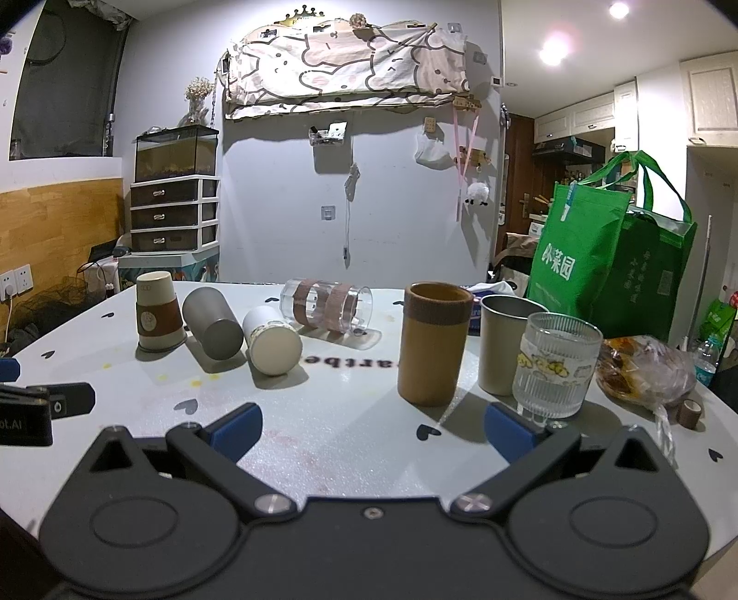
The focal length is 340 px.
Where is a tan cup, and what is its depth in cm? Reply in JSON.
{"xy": [436, 344], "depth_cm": 33.6}
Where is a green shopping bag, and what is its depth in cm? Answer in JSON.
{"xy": [604, 259], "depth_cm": 40.9}
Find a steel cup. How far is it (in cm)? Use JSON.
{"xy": [505, 344], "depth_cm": 35.5}
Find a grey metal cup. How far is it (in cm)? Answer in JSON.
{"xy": [212, 322], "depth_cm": 40.4}
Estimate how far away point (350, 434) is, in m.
0.315
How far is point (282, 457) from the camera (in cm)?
27.7
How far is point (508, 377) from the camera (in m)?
0.371
